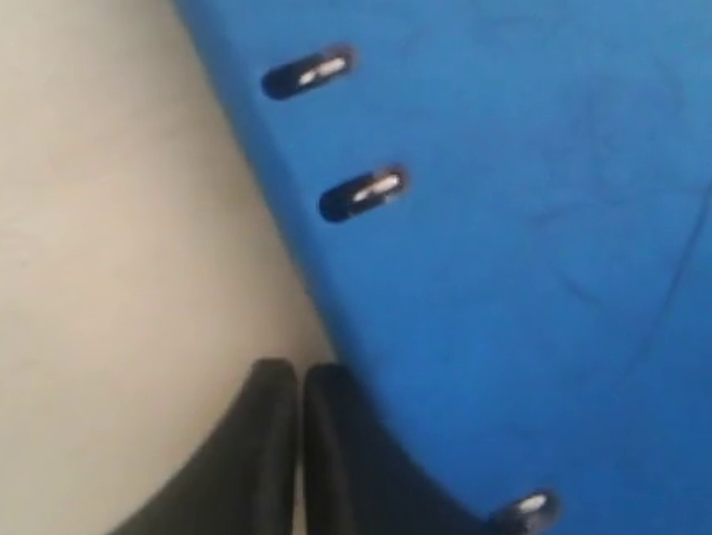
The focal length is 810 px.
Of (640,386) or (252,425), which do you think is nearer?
(252,425)

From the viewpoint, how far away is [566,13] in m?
0.14

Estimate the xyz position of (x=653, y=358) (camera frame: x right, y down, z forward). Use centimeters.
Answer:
(4.9, 1.5, 13.6)

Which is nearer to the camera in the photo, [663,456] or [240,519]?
[240,519]

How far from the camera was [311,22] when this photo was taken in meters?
0.13

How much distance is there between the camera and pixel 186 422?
0.12 metres

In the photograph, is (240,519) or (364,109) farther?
(364,109)

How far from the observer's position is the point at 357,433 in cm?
9.8

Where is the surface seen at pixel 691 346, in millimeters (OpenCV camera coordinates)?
(55, 13, 138)

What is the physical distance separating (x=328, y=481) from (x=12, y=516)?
0.163 feet

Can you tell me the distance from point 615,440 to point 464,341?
0.097 feet

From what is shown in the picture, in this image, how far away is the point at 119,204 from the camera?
12.5 cm

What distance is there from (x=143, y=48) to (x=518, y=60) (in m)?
0.06

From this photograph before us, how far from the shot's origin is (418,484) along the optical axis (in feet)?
0.29

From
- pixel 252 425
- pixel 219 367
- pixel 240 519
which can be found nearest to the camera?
pixel 240 519

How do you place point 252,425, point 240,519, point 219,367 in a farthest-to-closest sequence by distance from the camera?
point 219,367 > point 252,425 > point 240,519

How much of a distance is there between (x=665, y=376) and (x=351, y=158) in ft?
0.21

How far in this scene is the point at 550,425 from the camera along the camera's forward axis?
131 millimetres

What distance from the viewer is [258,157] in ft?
0.42

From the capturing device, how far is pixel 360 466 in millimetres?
91

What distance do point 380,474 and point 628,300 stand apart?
66 mm

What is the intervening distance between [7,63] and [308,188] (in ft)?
0.17

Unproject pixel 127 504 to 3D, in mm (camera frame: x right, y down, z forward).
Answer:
(-34, 35, 119)
